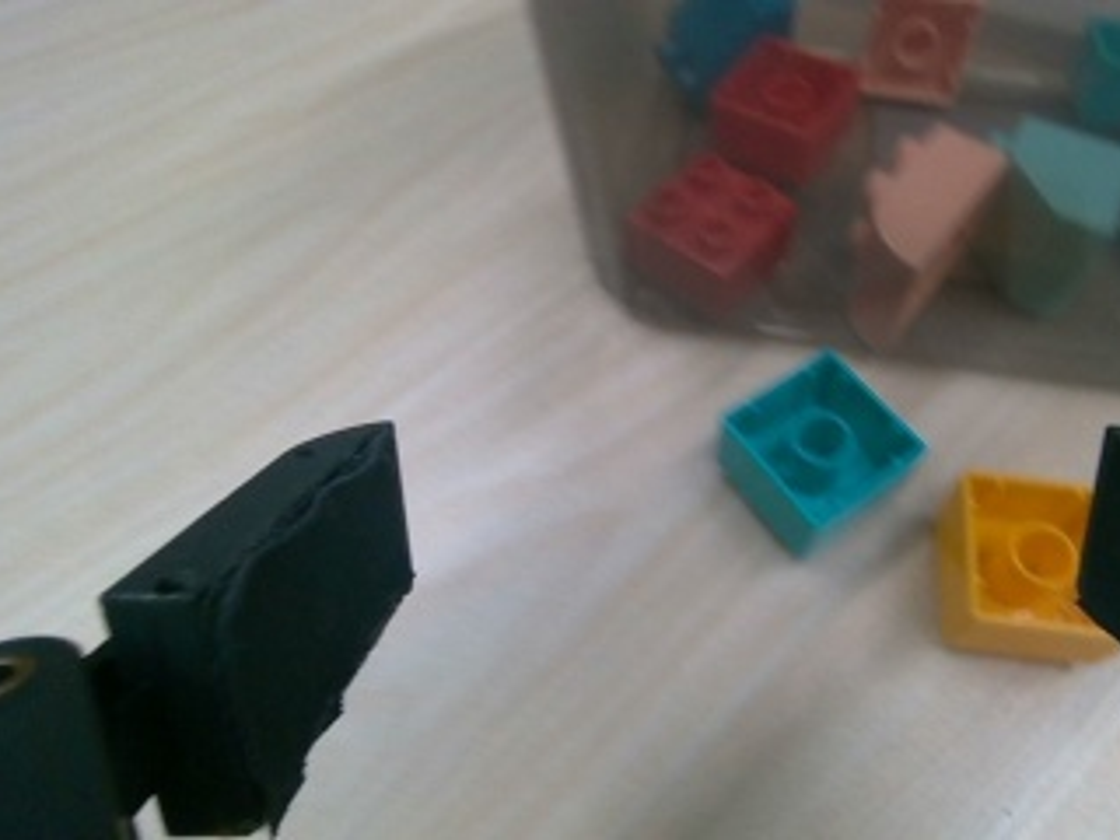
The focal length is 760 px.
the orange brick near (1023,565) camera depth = 16 cm.
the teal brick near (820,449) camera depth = 17 cm.
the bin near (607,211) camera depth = 17 cm.
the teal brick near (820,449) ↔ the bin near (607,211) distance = 7 cm.
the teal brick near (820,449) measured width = 4 cm.
